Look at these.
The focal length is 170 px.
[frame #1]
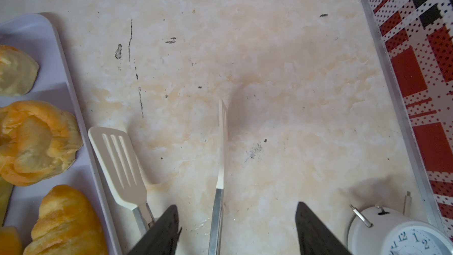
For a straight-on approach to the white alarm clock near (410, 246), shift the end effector 0.169 m to the right and 0.089 m down.
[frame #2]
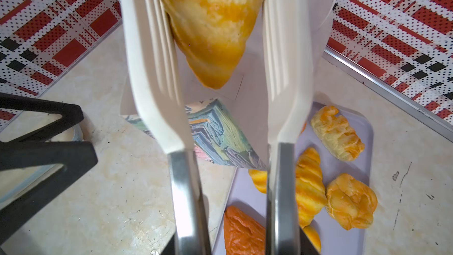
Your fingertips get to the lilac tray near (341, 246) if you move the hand 0.204 m to the right, 0.261 m down and 0.122 m forward.
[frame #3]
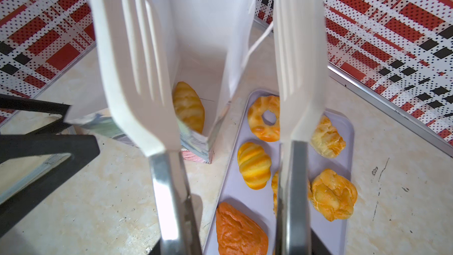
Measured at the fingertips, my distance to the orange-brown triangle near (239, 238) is 0.255 m.
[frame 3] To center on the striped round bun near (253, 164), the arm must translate right.
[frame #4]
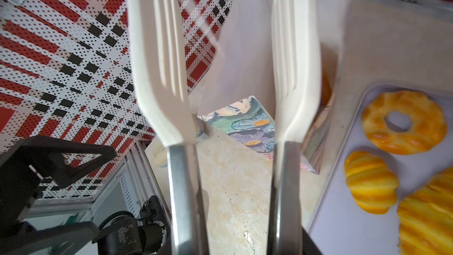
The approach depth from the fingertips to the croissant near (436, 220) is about 0.076 m.
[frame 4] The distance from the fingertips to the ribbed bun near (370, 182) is 0.266 m.
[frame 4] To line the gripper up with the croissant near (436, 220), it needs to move 0.262 m to the right.
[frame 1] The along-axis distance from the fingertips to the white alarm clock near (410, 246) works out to 0.030 m.
